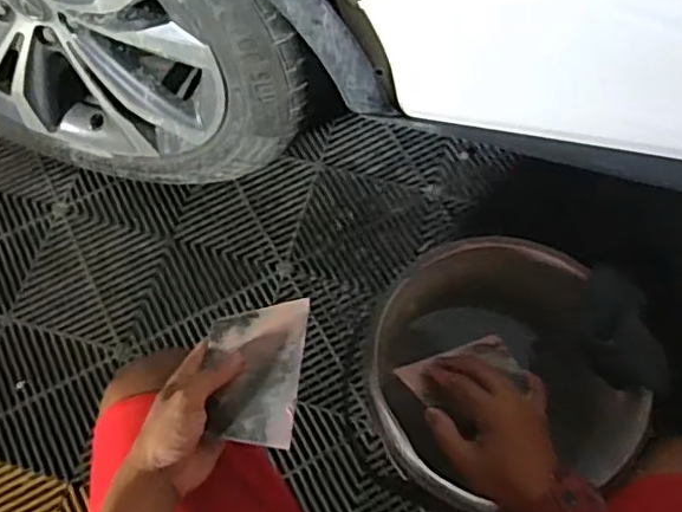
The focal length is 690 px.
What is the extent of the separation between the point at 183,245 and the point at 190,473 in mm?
585

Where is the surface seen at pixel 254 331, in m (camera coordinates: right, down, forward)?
(-0.084, 0.073, 0.669)

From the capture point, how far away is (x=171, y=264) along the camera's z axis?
1.123 meters

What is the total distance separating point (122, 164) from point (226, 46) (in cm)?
45.0

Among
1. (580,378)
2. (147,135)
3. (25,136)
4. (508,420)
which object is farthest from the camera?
(25,136)

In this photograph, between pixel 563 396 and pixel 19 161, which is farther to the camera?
pixel 19 161

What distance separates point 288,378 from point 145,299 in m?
0.545

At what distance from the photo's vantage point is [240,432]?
0.607 metres

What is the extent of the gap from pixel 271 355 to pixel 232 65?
33.5 centimetres

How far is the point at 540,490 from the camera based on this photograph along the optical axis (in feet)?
2.054

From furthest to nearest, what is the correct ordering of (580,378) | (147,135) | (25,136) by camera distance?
(25,136) > (147,135) > (580,378)

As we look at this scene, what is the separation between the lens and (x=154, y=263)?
112.3 centimetres

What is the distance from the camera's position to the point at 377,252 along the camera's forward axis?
1125 mm

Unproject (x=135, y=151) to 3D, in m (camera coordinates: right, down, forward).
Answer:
(-0.321, -0.162, 1.057)

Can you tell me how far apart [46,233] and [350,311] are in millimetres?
526

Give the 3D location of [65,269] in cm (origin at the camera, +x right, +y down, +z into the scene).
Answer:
(-45.1, 2.1, 111.5)

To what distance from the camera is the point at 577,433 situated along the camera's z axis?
0.828 m

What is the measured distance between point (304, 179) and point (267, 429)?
0.640m

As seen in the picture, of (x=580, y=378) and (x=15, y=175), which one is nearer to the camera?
(x=580, y=378)

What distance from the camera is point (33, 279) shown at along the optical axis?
111.1 cm

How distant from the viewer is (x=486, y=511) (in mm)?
648

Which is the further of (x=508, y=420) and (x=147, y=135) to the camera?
(x=147, y=135)

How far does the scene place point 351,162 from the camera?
46.96 inches
